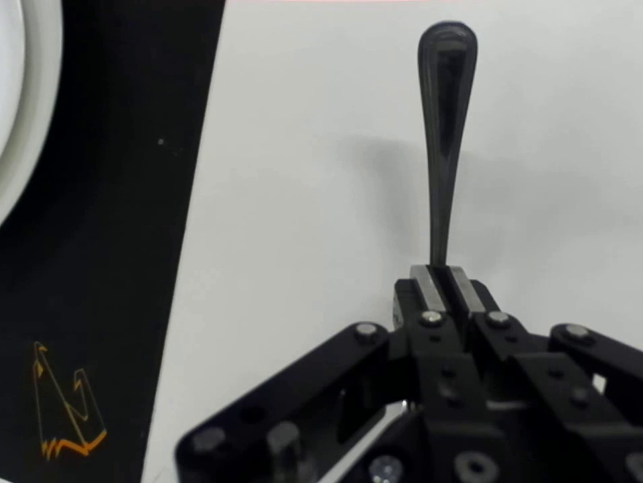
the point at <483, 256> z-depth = 198 mm
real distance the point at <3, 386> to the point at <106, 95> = 176 mm
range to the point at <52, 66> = 248 mm
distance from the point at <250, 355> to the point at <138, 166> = 113 mm
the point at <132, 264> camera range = 261 mm
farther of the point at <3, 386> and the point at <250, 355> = the point at <3, 386>
